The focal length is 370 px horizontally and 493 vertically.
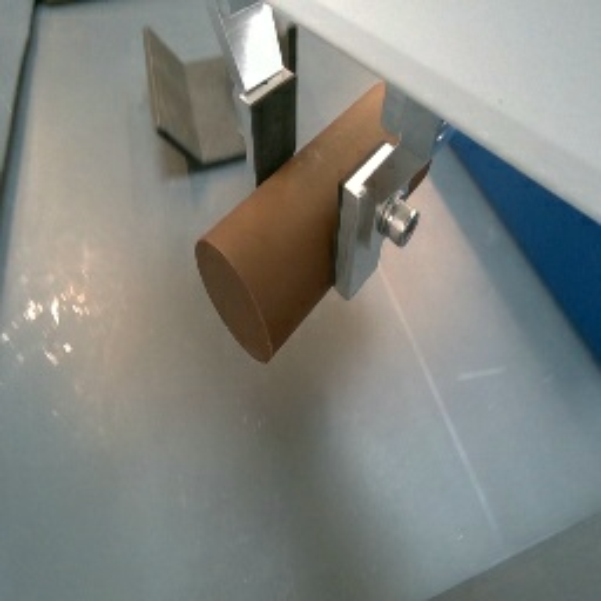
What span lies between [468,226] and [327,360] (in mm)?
137

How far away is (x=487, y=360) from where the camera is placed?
21.8 centimetres

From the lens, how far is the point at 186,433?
7.75 inches

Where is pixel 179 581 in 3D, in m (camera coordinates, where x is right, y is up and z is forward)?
(-0.052, -0.096, 0.166)

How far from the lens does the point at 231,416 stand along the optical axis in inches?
7.92

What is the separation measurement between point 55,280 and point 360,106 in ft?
0.697

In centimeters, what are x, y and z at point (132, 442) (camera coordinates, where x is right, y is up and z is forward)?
(-8.6, -5.7, 19.4)

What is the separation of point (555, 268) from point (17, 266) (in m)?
0.357

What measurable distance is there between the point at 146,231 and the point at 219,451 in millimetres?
138

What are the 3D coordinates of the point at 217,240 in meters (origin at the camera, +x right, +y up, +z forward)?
(-0.027, 0.016, 0.128)

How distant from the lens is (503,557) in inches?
6.72

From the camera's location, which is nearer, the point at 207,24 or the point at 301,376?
the point at 301,376

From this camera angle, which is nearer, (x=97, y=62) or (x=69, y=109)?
(x=69, y=109)

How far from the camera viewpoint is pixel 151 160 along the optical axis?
299 mm

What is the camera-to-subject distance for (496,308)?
23.5cm

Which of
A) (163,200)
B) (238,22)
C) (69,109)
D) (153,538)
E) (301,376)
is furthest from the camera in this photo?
(69,109)

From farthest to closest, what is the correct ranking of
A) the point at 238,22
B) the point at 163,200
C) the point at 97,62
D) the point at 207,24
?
the point at 207,24 > the point at 97,62 > the point at 163,200 > the point at 238,22

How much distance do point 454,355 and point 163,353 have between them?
0.174 meters

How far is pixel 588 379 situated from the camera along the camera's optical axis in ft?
0.697

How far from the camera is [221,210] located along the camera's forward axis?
0.897ft

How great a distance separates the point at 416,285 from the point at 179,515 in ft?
0.574

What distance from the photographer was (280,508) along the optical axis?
0.591 ft
